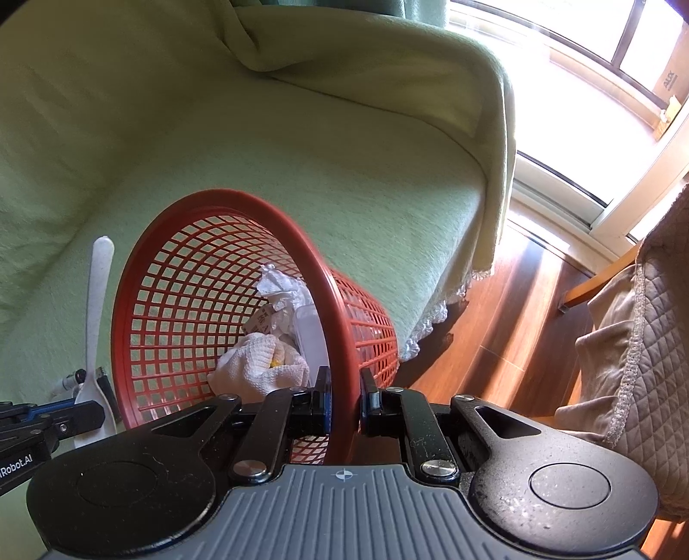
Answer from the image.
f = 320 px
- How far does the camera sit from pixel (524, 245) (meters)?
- Roughly 0.782 meters from the viewpoint.
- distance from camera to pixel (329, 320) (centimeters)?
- Approximately 11.1 centimeters.
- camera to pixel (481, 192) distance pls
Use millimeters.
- It's about 437 millimeters away.
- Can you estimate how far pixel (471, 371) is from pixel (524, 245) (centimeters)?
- Best guess: 39.0 centimeters.
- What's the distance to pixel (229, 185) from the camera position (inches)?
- The depth is 17.2 inches.
